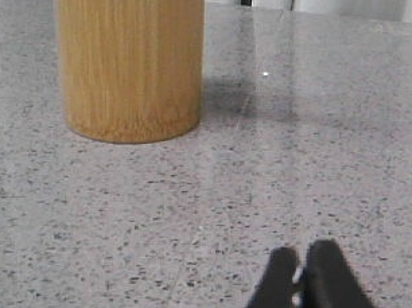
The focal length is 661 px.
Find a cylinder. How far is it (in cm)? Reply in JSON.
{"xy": [128, 15], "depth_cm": 33.4}
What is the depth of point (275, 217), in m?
0.310
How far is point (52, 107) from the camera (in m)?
0.404
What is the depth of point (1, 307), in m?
0.238
